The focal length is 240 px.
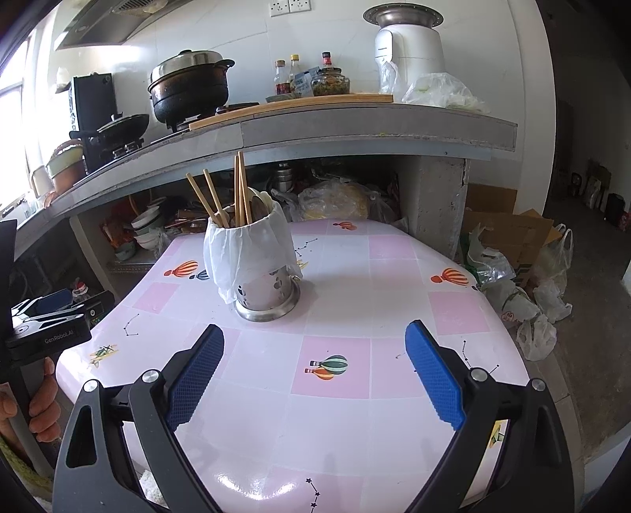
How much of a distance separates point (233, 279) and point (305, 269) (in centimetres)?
18.7

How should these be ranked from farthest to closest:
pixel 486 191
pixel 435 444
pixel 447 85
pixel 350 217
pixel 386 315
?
pixel 486 191 > pixel 350 217 > pixel 447 85 > pixel 386 315 > pixel 435 444

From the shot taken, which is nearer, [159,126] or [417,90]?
[417,90]

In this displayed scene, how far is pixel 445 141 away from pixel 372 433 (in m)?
0.512

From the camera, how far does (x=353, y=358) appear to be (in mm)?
307

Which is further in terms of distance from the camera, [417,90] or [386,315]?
[417,90]

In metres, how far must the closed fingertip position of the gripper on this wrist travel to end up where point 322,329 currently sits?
0.236

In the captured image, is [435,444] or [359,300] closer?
[435,444]

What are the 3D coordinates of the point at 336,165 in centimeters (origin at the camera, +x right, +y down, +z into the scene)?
(9.8, -39.0, 93.9)

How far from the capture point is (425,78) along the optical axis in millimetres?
395

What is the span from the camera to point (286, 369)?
30.3 centimetres

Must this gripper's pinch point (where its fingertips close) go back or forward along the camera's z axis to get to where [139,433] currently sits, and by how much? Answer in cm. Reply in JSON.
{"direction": "back", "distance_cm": 8.6}

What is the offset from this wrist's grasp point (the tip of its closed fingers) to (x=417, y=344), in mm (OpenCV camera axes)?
(46, 2, -30)

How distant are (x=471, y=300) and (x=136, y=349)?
0.606m

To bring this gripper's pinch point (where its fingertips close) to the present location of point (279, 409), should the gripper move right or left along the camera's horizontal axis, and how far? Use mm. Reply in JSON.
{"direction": "left", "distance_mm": 42}

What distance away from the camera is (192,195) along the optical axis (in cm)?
99.0

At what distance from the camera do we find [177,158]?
0.475 metres

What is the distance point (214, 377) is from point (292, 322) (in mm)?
148

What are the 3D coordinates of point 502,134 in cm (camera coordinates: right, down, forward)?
(41.3, -27.4, 35.2)

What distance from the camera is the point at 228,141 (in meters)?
0.450

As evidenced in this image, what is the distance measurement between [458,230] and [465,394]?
609mm

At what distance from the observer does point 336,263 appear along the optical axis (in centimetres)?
48.6

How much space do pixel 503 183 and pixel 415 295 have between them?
103.4 cm

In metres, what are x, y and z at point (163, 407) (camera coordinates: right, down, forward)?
(-0.051, 0.050, 0.060)

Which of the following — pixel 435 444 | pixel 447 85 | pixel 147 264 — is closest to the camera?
pixel 435 444

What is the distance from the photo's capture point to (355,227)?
0.608m

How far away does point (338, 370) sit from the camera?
294 millimetres
